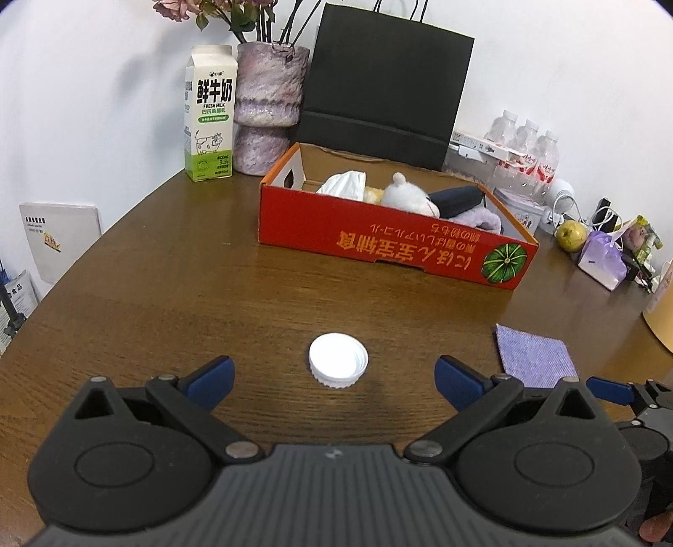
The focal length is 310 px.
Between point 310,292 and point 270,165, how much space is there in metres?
0.325

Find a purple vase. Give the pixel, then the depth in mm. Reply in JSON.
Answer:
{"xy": [268, 105], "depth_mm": 443}

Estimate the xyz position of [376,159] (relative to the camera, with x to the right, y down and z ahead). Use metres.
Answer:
(0.069, -0.200, 0.490)

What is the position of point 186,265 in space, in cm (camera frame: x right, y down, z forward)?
(-15.0, -1.5, 29.2)

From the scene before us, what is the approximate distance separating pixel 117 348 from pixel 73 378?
46 millimetres

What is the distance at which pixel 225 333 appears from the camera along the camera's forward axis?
232mm

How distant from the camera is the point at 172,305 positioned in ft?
0.803

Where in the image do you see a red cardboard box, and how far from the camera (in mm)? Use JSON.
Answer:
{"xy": [391, 248], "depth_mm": 333}

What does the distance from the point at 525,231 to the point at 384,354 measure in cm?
26.0

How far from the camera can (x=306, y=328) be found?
25.3cm

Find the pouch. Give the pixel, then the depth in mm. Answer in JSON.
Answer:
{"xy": [534, 356], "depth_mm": 260}

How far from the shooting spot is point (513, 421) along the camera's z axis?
8.2cm

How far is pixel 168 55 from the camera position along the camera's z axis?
46.6cm

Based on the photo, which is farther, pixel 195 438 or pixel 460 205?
pixel 460 205

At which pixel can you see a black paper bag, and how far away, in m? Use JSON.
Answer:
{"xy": [387, 80], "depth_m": 0.426}

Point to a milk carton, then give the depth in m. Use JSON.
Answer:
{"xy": [210, 114], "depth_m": 0.417}

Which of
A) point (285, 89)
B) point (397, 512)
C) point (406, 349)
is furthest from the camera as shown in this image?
point (285, 89)

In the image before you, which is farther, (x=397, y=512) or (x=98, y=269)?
(x=98, y=269)

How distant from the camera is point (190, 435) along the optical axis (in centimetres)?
6.5

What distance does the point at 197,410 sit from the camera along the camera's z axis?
7.4 cm

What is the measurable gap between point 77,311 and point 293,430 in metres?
0.219

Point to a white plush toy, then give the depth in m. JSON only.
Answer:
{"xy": [410, 198], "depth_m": 0.305}

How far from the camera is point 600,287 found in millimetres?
441
